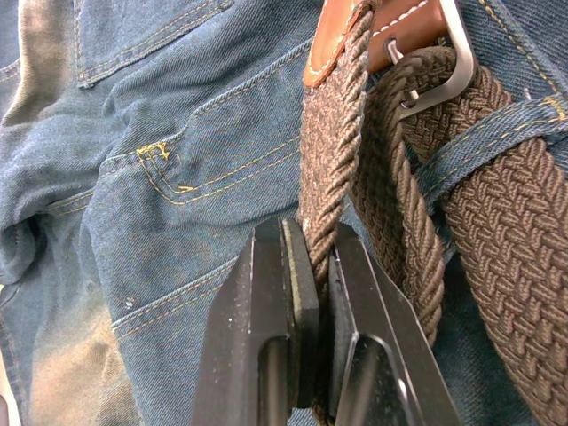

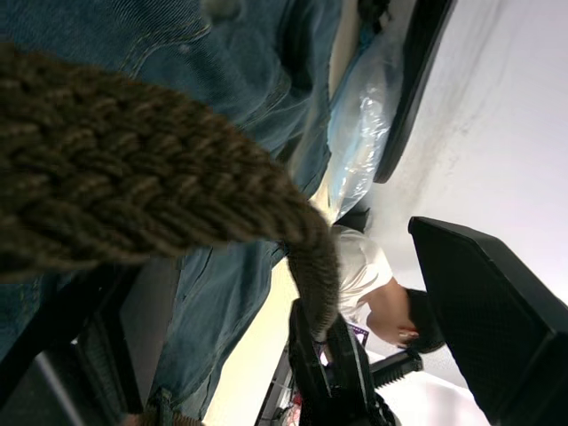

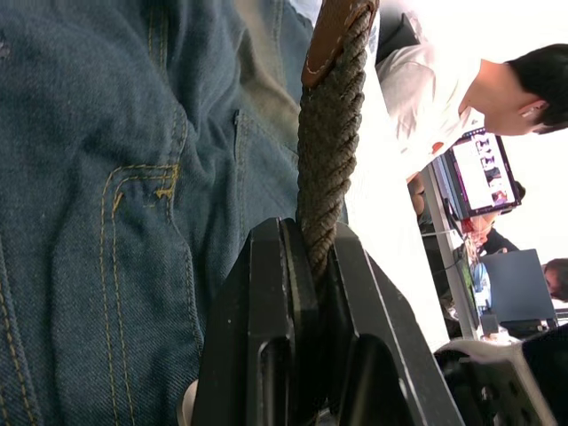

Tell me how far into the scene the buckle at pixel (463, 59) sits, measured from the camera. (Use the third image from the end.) 97 millimetres.
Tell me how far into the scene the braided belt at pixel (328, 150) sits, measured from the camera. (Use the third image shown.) 70 millimetres.
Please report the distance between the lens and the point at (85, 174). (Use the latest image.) 150 millimetres.
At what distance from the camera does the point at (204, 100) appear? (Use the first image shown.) 170 millimetres.
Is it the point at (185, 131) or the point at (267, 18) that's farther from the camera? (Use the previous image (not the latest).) The point at (267, 18).
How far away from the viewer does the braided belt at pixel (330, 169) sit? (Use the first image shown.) 73 millimetres.
